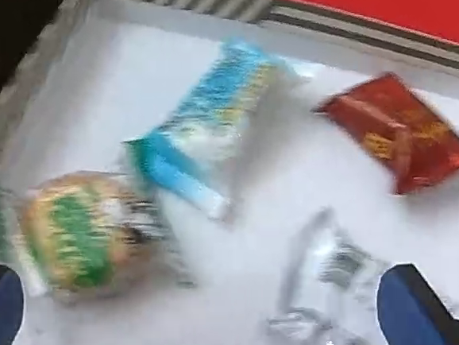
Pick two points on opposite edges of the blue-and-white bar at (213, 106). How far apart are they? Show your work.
Real span ≈ 7.6 cm
Opposite edges: (170, 195), (246, 42)
Span in pixels = √((246 − 170)² + (195 − 42)²) = 171 px
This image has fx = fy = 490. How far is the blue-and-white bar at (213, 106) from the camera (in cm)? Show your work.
Distance from the camera = focal length × real span ÷ span in pixels = 490 × 7.6 ÷ 171 = 21.8 cm
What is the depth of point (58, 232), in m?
0.17
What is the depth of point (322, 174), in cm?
21.5
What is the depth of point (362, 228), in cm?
20.0
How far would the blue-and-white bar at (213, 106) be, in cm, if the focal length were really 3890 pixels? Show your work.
Distance from the camera = focal length × real span ÷ span in pixels = 3890 × 7.6 ÷ 171 = 172.9 cm
